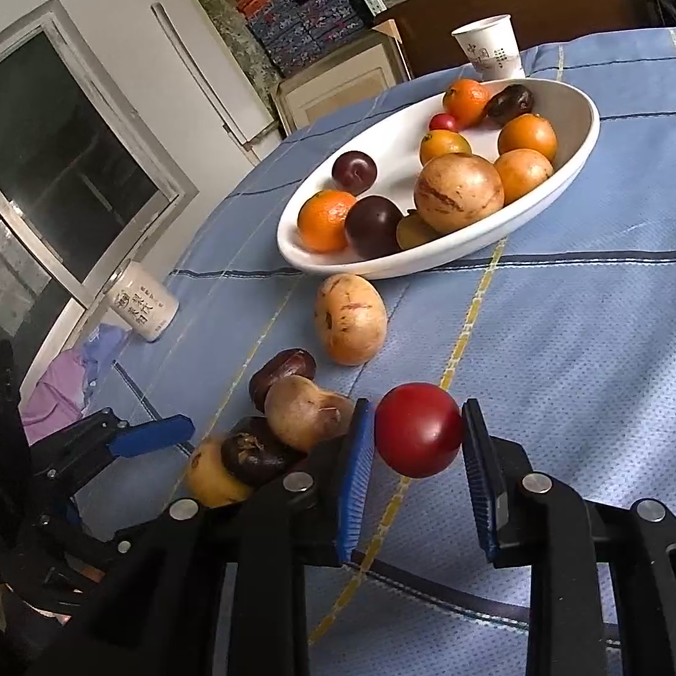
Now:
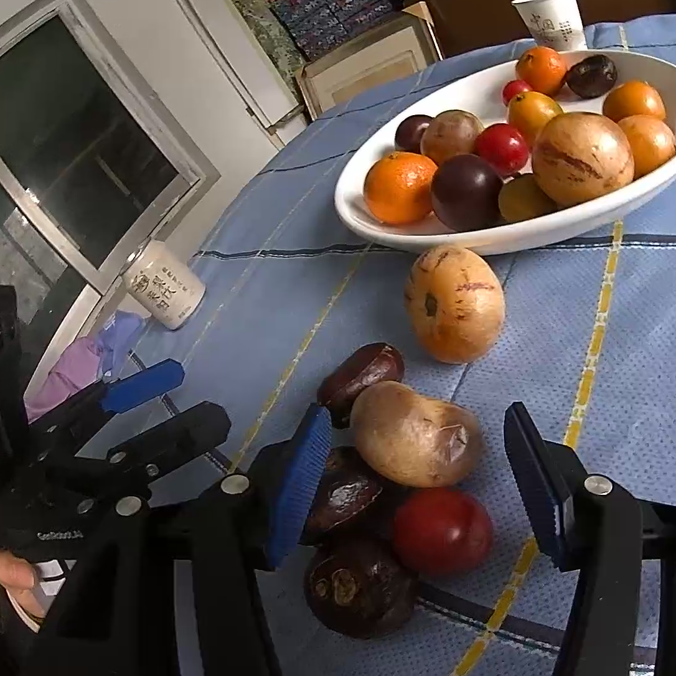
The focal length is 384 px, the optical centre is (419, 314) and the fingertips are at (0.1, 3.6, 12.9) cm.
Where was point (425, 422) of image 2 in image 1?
[309, 403]
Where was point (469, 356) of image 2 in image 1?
[359, 360]
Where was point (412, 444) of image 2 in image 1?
[298, 419]
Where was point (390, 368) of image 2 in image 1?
[300, 366]
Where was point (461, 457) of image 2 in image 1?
[335, 431]
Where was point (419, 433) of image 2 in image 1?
[303, 411]
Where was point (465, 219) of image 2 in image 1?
[371, 248]
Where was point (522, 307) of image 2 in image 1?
[408, 320]
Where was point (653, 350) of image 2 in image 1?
[504, 354]
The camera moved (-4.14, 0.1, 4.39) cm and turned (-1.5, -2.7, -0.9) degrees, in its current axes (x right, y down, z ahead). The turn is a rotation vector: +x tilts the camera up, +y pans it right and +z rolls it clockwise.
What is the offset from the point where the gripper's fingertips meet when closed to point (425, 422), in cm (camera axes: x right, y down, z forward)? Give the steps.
Match in image 1: (309, 403)
Lens distortion: too large to triangulate
Depth ≈ 11.3 cm
Right of the camera = (x − centre x) × depth ÷ focal length = (425 − 419) × 11.3 ÷ 384 = 0.2 cm
Down from the camera = (y − centre y) × depth ÷ focal length = (422 − 314) × 11.3 ÷ 384 = 3.2 cm
Offset = (right, down, depth) − fingertips = (0.2, 3.2, 11.3) − (0.1, 3.6, 12.9) = (0.1, -0.4, -1.6) cm
Would closing now pinch that exact spot? yes
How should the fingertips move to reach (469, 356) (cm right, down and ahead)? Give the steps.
Match in image 1: (359, 360)
Lens distortion: small
With the camera's turn undone = (359, 360) rotated by (1.5, 2.7, 0.9) degrees = (377, 349)
Disparity in x = 377 − 469 = -92 px
Pixels from centre = 377 − 419 = -42 px
Depth = (focal length × move right − pixels from centre × move ahead) ÷ disparity = (384 × (-4.14) − (-42) × 4.39) ÷ (-92) = (-1589.76 − (-184.38)) ÷ (-92) = -1405.38 ÷ (-92) = 15.3 cm
Right of the camera = (x − centre x) × depth ÷ focal length = (469 − 419) × 15.3 ÷ 384 = 2.0 cm
Down from the camera = (y − centre y) × depth ÷ focal length = (356 − 314) × 15.3 ÷ 384 = 1.7 cm
Offset = (right, down, depth) − fingertips = (2.0, 1.7, 15.3) − (0.1, 3.6, 12.9) = (1.9, -1.9, 2.4) cm
Would closing now pinch that exact spot? no
